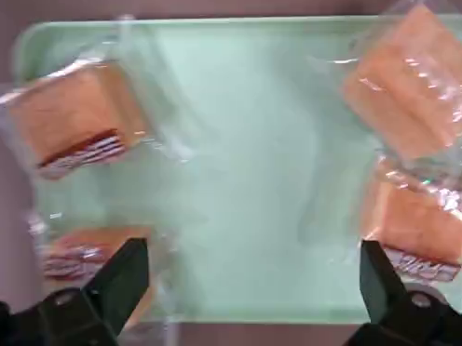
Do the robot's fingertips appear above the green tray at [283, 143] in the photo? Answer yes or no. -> no
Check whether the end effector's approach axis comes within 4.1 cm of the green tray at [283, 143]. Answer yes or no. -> yes
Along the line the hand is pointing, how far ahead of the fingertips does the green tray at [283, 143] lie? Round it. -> 0.14 m
